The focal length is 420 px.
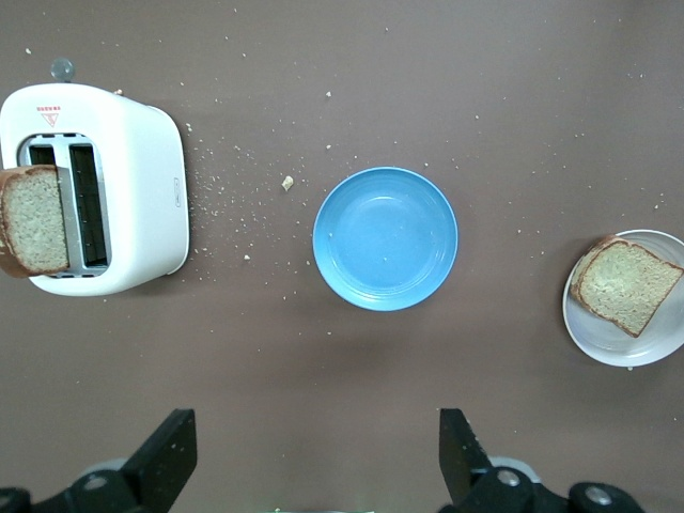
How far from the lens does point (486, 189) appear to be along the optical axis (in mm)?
576

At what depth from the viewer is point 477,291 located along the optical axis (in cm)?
60.0

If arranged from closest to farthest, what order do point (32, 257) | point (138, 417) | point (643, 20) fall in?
point (32, 257) → point (643, 20) → point (138, 417)

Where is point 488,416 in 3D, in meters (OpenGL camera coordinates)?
(0.220, -0.238, -0.631)

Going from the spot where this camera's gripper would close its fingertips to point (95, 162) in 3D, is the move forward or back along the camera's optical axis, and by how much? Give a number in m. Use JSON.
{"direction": "forward", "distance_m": 0.258}

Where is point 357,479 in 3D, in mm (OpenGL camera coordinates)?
(19, -347, -654)

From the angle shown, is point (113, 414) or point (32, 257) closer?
point (32, 257)

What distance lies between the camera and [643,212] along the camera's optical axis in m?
0.576

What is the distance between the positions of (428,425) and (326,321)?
228 millimetres

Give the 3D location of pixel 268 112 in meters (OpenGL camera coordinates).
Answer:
(-0.105, 0.203, -0.565)

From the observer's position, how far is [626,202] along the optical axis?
0.574 meters

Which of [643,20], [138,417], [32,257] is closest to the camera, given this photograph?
[32,257]

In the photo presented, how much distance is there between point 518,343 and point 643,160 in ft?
1.003

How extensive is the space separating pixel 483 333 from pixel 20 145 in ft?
2.007

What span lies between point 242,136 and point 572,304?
52.2cm

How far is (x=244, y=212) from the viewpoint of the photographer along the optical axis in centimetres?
58.8

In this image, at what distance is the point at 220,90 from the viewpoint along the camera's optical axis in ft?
1.840

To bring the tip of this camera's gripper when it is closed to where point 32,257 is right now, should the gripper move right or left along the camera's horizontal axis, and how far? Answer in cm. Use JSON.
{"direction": "left", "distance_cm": 28.9}

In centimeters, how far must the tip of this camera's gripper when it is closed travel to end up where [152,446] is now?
6.4

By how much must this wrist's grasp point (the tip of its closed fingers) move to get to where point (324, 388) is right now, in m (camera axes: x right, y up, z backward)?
(-0.022, -0.132, -0.466)

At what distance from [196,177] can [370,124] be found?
0.254 meters

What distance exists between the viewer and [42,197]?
1.339 ft

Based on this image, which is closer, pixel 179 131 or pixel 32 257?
pixel 32 257

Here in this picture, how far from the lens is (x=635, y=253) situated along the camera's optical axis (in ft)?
1.801

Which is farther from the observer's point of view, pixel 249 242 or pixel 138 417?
pixel 138 417

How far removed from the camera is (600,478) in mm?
643

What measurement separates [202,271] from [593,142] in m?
0.578
